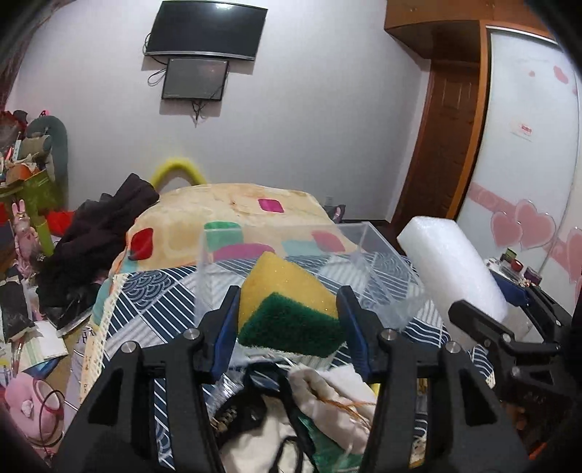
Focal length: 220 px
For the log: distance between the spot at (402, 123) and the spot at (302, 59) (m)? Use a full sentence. The Euclidean distance from the spot at (402, 123) to the spot at (302, 59) measures 1.220 metres.
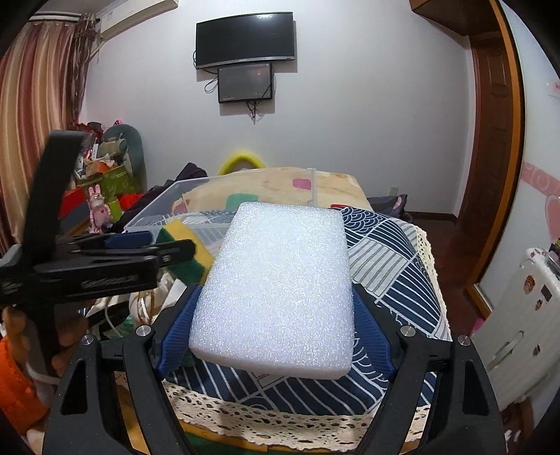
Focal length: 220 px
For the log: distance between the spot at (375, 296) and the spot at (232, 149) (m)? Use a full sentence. The Euclidean distance from the spot at (375, 296) to the spot at (232, 149) measures 1.614 metres.
